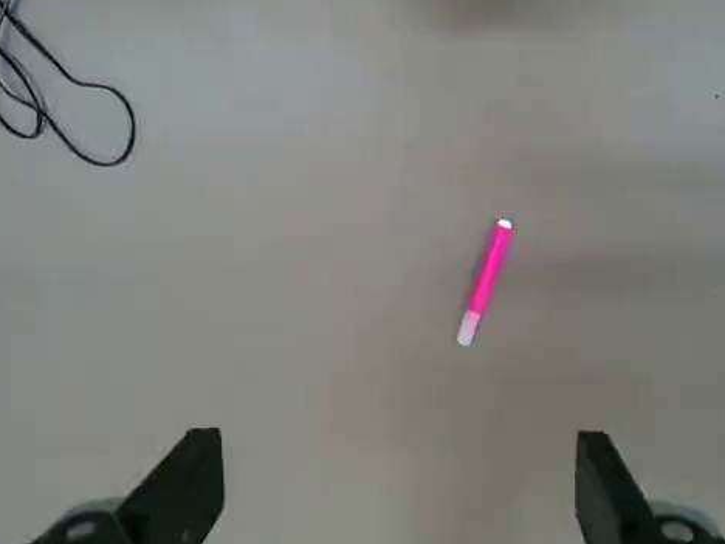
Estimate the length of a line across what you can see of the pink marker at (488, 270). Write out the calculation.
Physical span ≈ 13.4 cm
Edge pixels: (463, 344), (506, 219)
Span in pixels = √((506 - 463)² + (344 - 219)²) = 132 px
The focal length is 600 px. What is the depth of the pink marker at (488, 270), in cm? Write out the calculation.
Distance = focal length × physical span / span in pixels = 600 × 13.4 / 132 = 60.9 cm
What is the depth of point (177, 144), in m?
0.58
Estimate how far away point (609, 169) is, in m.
0.59
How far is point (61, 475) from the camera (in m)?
0.64
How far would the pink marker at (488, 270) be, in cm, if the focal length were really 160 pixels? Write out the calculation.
Distance = focal length × physical span / span in pixels = 160 × 13.4 / 132 = 16.2 cm
